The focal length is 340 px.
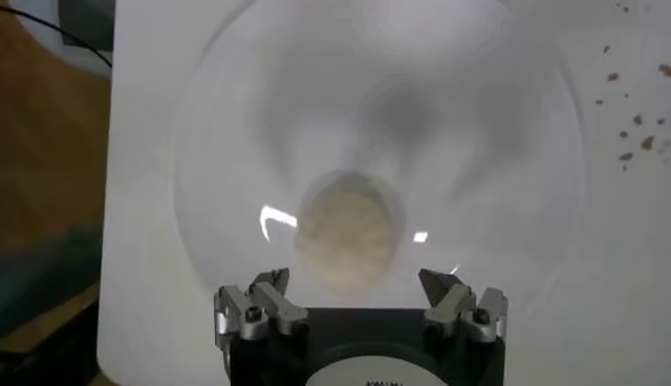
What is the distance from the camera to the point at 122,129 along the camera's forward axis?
29.3cm

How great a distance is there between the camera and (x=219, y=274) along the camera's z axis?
0.923 feet

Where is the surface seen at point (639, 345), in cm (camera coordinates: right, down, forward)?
(26.0, 13.1, 29.6)

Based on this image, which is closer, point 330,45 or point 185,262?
point 330,45

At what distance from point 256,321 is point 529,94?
248mm

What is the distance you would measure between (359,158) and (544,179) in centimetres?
14.9

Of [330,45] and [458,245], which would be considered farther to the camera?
[458,245]

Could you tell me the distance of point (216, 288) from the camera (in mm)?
278

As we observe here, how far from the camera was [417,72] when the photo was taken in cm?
26.9

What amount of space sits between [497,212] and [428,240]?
0.061m

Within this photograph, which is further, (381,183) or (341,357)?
(381,183)

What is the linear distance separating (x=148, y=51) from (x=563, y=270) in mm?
396

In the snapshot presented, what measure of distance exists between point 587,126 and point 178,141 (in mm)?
326

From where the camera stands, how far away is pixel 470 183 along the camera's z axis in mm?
282

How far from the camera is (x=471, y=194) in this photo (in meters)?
0.284

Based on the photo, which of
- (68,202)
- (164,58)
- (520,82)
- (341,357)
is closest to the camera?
(341,357)

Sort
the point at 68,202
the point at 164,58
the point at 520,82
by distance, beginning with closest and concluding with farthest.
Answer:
the point at 520,82 → the point at 164,58 → the point at 68,202

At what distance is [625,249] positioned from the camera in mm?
287

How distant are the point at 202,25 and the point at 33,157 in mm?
1216

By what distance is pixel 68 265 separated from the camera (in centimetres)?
81.9

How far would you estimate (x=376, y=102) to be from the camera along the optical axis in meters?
0.276

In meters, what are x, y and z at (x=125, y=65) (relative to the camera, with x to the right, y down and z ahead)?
(-0.180, -0.108, 0.286)

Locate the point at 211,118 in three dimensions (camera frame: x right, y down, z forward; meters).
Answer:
(-0.100, -0.060, 0.268)
